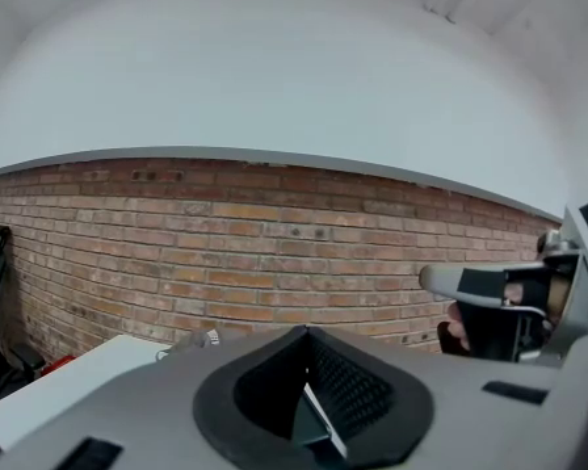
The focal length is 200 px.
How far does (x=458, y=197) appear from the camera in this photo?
2.505ft

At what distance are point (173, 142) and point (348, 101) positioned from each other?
587 millimetres

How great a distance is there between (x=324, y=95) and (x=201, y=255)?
69.4 centimetres

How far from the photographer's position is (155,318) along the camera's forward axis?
2.072 ft

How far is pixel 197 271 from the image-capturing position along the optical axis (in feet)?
2.15

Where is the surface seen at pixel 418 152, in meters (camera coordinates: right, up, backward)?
(0.439, 0.292, -0.598)

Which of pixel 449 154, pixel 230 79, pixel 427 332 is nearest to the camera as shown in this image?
pixel 230 79

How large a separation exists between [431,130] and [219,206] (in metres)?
0.85

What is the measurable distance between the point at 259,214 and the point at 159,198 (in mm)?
385

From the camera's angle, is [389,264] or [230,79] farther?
[389,264]

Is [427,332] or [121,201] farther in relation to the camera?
[427,332]

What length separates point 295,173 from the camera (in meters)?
0.70

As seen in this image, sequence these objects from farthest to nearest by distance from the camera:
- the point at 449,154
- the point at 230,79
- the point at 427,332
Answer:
the point at 427,332, the point at 449,154, the point at 230,79

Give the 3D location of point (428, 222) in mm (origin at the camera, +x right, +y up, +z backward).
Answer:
(571, 51, -738)

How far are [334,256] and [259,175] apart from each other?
15.59 inches

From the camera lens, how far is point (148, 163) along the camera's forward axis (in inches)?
25.88

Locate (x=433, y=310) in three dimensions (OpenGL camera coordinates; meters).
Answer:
(0.603, -0.334, -0.720)

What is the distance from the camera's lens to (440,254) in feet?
2.42

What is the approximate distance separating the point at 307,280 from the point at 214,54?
90.9cm

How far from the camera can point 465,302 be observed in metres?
0.11

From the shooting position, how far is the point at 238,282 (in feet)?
2.17

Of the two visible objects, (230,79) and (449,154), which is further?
(449,154)

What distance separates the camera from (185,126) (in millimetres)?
538
